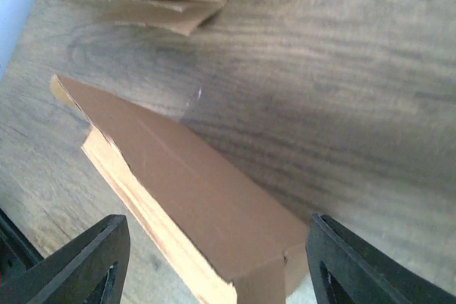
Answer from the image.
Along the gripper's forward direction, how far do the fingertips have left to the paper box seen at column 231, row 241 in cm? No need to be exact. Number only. 2
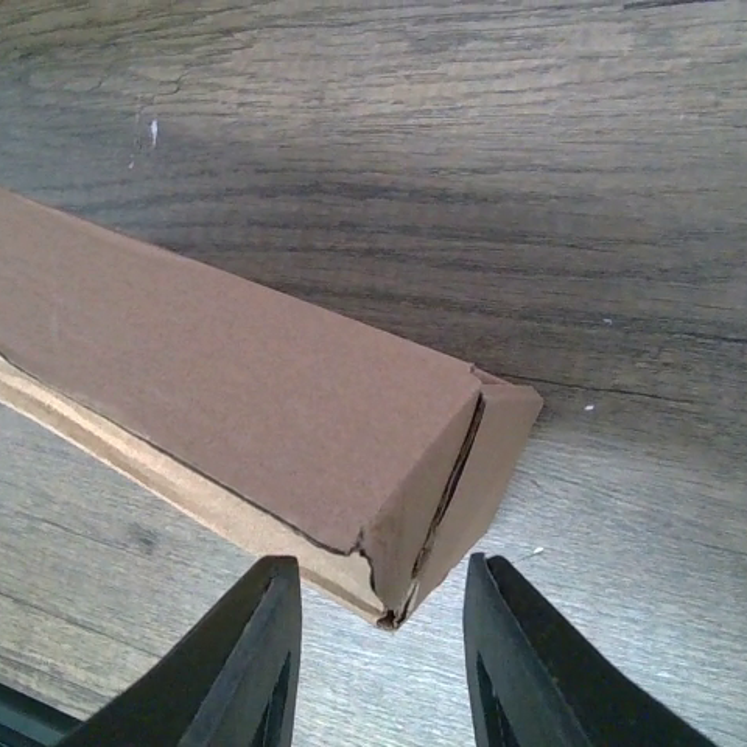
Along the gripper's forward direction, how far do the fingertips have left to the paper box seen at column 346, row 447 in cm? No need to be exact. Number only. 1
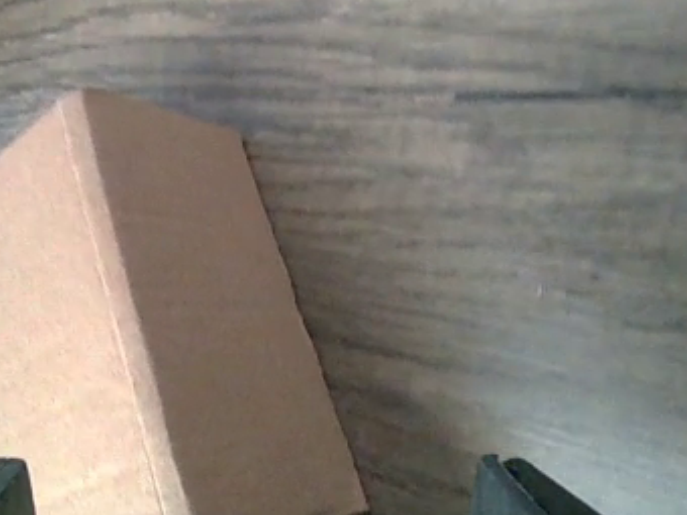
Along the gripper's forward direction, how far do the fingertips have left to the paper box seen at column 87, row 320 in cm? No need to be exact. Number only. 5
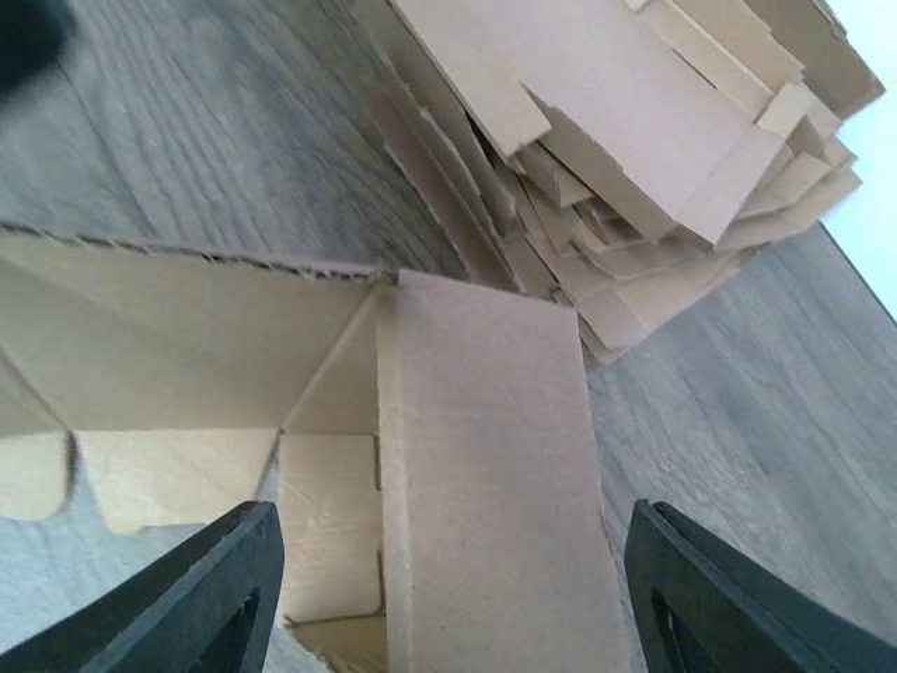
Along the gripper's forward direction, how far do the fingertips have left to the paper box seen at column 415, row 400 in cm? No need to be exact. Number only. 3
